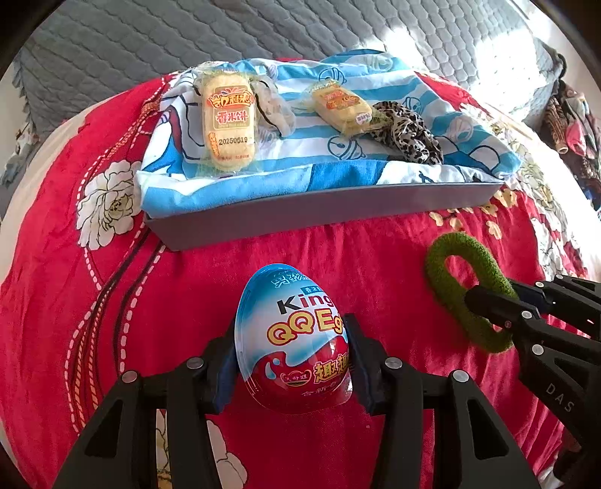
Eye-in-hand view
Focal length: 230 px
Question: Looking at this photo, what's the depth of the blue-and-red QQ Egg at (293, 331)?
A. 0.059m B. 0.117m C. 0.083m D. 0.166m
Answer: C.

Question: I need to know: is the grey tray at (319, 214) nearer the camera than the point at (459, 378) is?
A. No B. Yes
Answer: A.

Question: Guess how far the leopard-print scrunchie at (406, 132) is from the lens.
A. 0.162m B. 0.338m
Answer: A.

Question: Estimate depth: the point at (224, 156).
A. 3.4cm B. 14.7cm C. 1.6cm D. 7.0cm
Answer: B.

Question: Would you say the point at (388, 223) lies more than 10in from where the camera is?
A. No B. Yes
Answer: A.

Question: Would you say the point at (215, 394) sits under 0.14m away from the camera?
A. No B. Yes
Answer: B.

